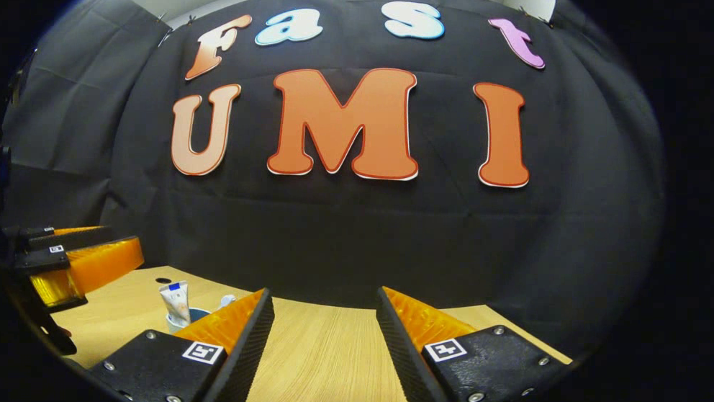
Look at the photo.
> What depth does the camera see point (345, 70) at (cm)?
47.8 cm or so.
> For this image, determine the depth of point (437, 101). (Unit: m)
Somewhere near 0.445 m.
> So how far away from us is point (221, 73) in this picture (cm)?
Depth: 54.6 cm.
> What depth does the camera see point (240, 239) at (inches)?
I'd say 21.5 in.
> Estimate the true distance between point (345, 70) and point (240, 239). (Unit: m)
About 0.558 m apart.
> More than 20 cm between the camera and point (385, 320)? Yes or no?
no
